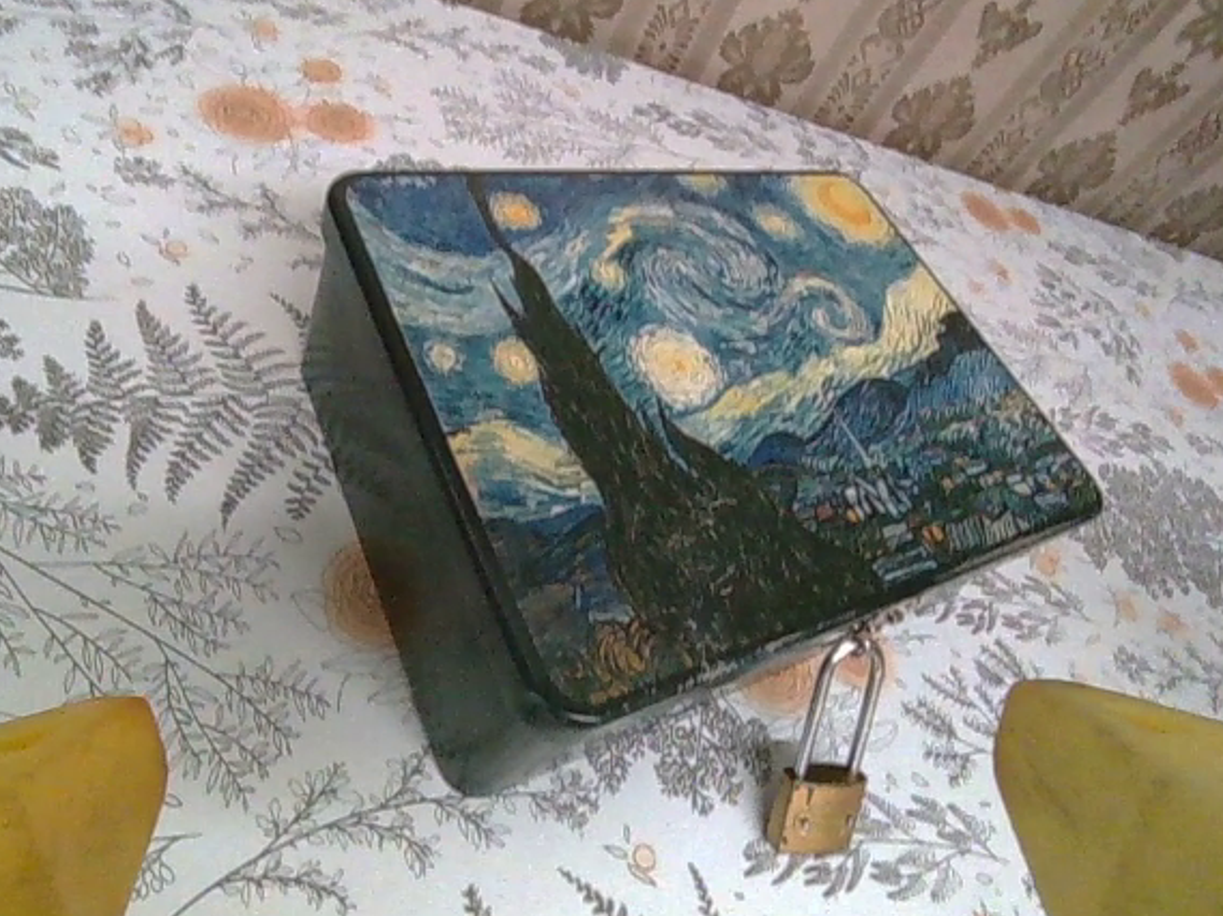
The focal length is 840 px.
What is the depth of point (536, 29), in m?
0.533
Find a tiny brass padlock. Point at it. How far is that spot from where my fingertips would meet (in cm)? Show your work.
Where the fingertips would meet: at (578, 731), depth ≈ 9.4 cm
Tiny brass padlock: at (815, 811), depth ≈ 26.5 cm
Ahead = object depth - fingertip depth = 26.5 - 9.4 = 17.1 cm
Right of the fingertips ≈ 7.9 cm
Down from the fingertips ≈ 8.9 cm
Straight-line distance = √(ahead² + right² + down²) = √(17.1² + 7.9² + 8.9²) = 20.8 cm
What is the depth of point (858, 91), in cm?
58.3
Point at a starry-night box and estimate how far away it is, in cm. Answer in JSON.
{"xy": [663, 424], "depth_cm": 24.5}
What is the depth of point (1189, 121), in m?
0.618
